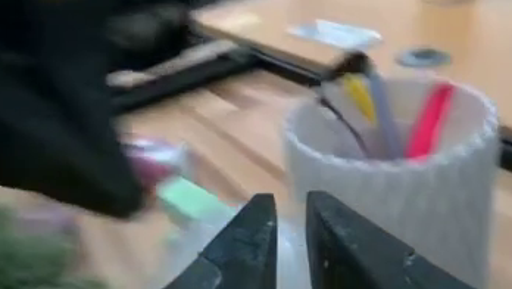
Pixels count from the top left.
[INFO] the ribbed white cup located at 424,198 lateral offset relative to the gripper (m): right: 0.07
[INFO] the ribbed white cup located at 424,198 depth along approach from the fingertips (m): 0.11
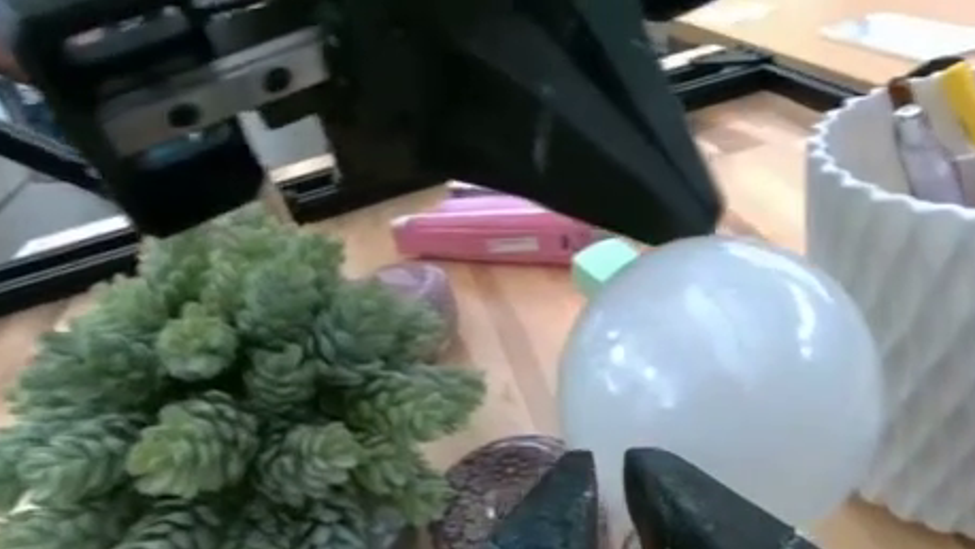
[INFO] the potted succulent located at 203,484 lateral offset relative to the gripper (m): left: 0.09
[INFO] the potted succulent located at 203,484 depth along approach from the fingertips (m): 0.04
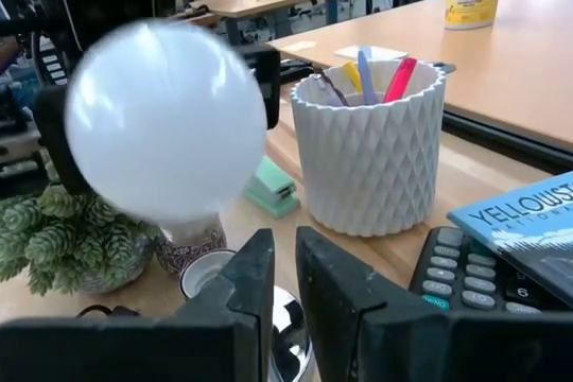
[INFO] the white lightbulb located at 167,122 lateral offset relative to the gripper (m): left: 0.03
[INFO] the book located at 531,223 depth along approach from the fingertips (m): 0.12
